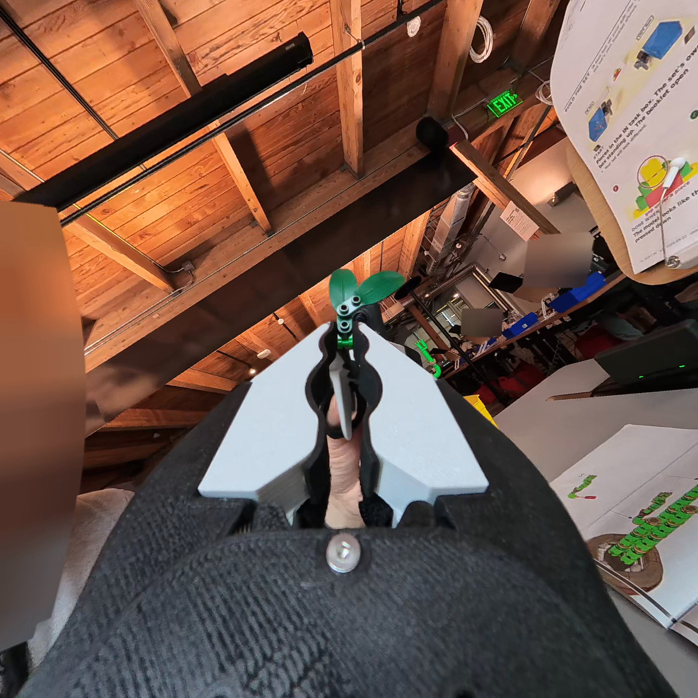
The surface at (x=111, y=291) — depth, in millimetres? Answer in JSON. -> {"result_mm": 3065}
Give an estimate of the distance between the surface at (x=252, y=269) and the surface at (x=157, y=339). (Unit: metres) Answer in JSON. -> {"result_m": 1.291}
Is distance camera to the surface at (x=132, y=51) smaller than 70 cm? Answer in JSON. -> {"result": false}
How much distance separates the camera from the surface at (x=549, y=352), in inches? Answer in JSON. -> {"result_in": 120.2}
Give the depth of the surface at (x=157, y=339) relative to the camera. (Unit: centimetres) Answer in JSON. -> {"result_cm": 322.3}
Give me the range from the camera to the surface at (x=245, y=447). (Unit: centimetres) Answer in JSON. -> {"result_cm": 7.3}
